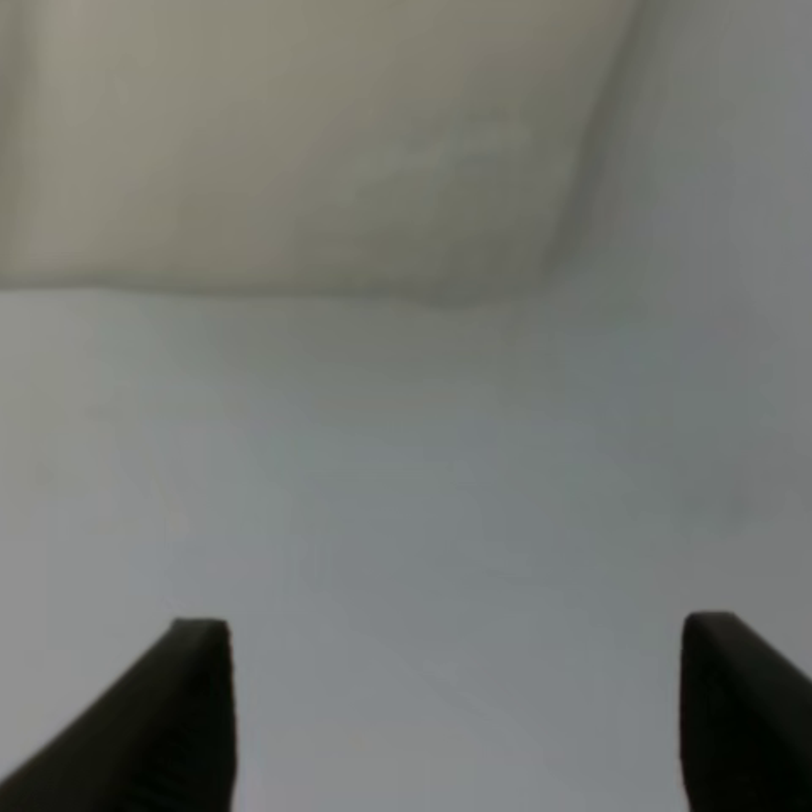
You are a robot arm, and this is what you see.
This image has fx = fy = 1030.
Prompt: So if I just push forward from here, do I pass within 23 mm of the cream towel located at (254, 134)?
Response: no

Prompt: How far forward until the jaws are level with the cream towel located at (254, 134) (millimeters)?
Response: 95 mm

